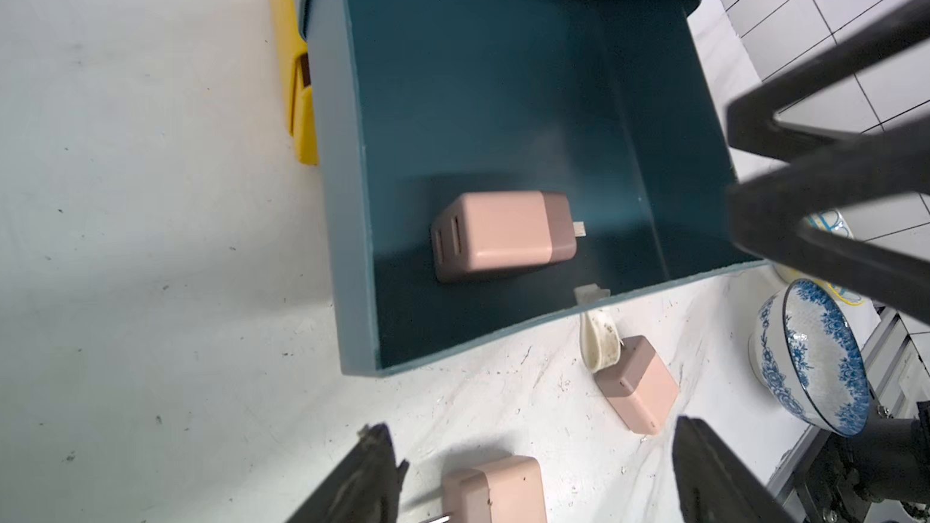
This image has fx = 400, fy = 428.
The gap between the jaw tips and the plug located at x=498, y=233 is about 57 millimetres.
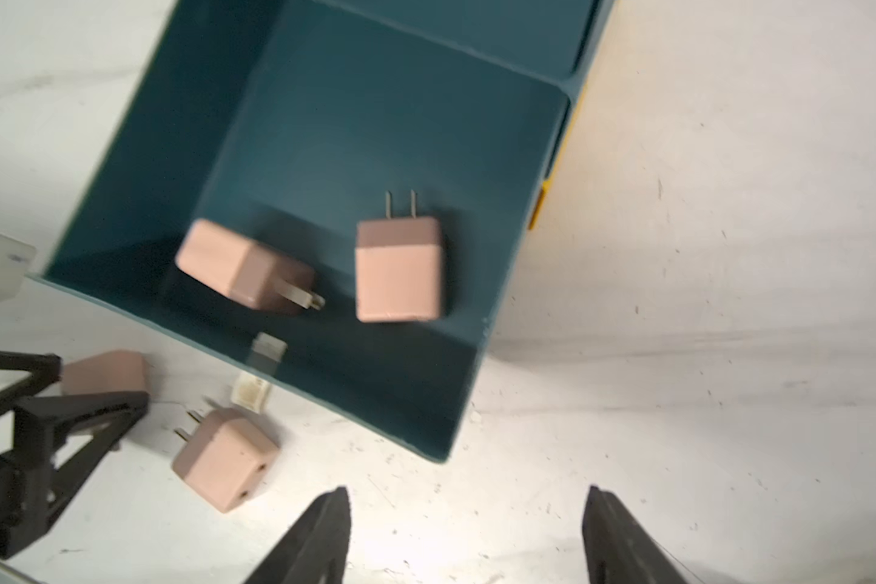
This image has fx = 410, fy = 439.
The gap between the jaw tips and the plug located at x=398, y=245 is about 122 millimetres.
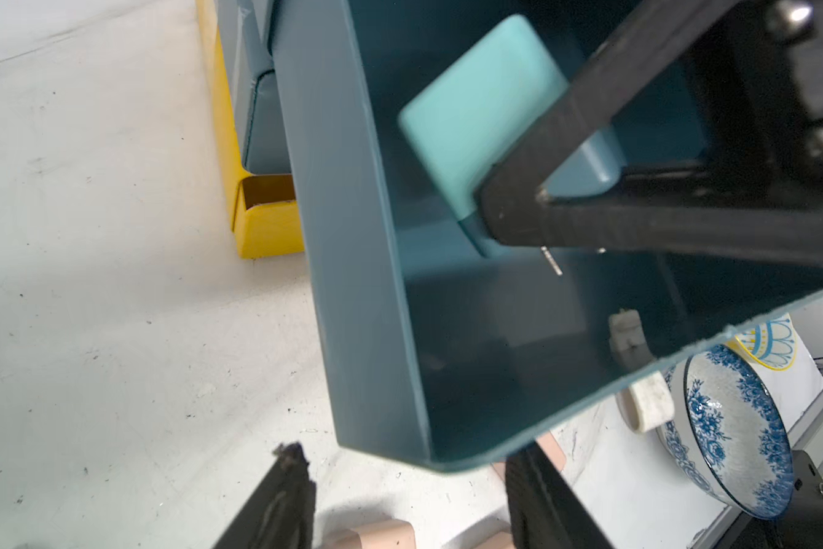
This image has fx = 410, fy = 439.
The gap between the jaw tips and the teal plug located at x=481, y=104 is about 82 millimetres.
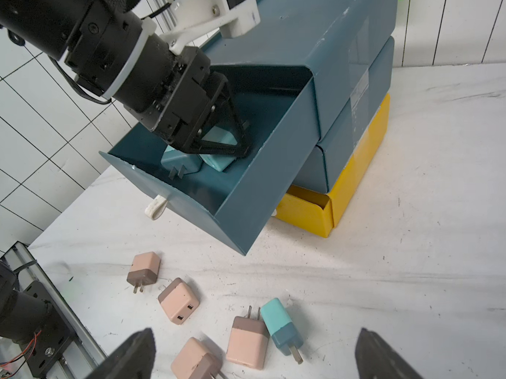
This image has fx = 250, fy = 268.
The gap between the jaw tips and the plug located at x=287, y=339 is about 183 millimetres.
